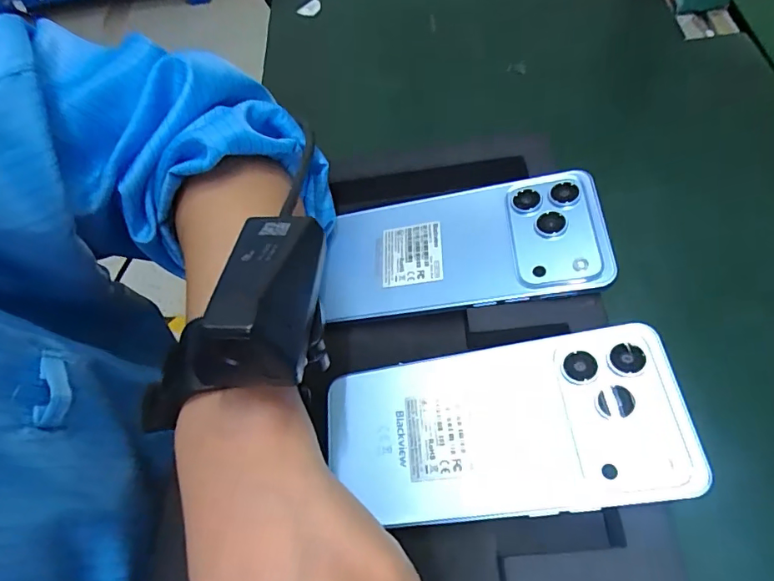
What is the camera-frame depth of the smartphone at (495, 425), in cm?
22.1
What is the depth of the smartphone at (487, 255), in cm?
27.4
